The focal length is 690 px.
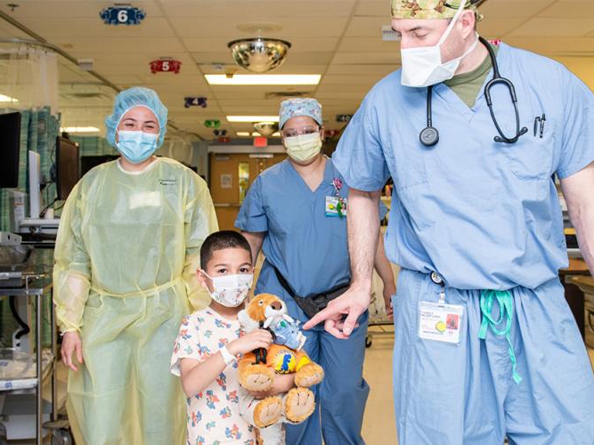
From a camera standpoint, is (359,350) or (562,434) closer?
(562,434)

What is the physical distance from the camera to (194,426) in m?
1.97

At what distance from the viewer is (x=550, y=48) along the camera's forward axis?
6244 millimetres

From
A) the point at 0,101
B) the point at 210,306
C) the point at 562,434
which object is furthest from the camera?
the point at 0,101

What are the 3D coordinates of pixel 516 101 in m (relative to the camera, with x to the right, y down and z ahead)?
(0.48, -0.27, 1.52)

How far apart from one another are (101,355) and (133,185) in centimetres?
59

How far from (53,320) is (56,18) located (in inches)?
96.9

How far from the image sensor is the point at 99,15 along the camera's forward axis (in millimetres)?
5092

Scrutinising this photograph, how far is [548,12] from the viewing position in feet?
16.6

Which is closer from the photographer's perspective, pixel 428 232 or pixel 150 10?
pixel 428 232

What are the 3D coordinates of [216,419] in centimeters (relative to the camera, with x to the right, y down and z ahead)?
(-23, 56, 195)

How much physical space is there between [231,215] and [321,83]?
7077 millimetres

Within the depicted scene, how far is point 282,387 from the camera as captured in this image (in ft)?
5.80

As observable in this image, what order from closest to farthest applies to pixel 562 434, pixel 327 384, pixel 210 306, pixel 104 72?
pixel 562 434, pixel 210 306, pixel 327 384, pixel 104 72

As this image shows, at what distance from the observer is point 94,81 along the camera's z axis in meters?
7.78

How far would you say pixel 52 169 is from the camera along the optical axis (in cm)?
487

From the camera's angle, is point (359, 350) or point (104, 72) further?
point (104, 72)

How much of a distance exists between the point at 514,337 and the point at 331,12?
3936 mm

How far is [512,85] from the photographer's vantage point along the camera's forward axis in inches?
60.3

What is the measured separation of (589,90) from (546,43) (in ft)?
15.9

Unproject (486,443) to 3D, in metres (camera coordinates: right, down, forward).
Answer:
(0.42, 0.49, 1.52)

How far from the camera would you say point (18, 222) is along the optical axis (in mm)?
4396

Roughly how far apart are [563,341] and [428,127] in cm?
56
